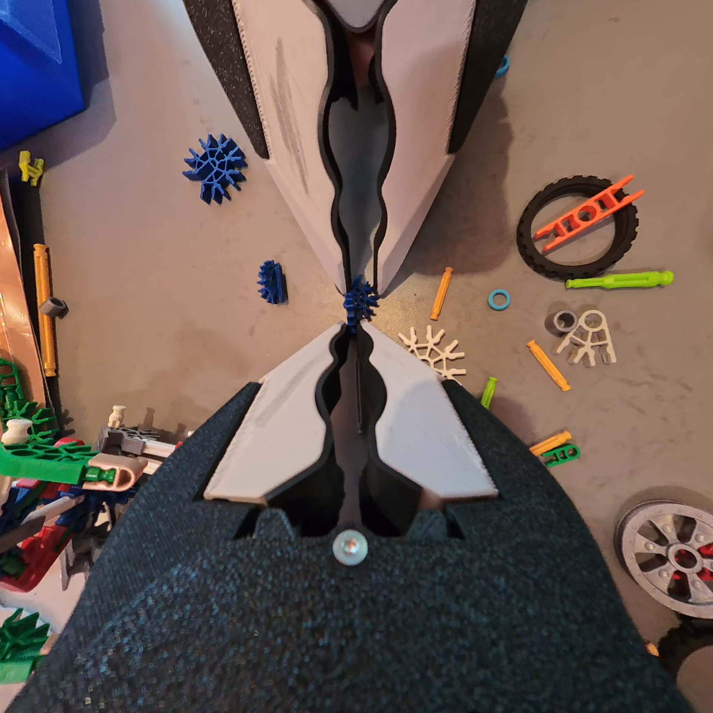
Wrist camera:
<question>What depth does the camera see the spot at pixel (243,98) at? In millimetres, please.</question>
<answer>95 millimetres</answer>
<question>So how far is the spot at pixel (589,121) from the spot at pixel (306,0)? In millimetres, please.</question>
<answer>132 millimetres</answer>
<question>Give the 3D distance separating the spot at pixel (243,98) and the spot at pixel (245,222). In millimetres, please.</question>
<answer>80 millimetres</answer>
<question>If I'm looking through this camera, how far away is the spot at pixel (202,400)? In millimetres, please.</question>
<answer>170 millimetres</answer>
<question>How much distance lies between the spot at pixel (663,73) and the spot at pixel (589,338), point to point? In millimetres, please.</question>
<answer>122 millimetres</answer>
<question>How far is the spot at pixel (589,338) from where the picture was taken? In millimetres, please.</question>
<answer>127 millimetres</answer>
<question>How far back from the lens is the spot at pixel (663,73)? In millimetres, please.</question>
<answer>131 millimetres</answer>
<question>Along the viewing direction, how far away is the spot at pixel (245,222)? In millimetres, please.</question>
<answer>170 millimetres</answer>
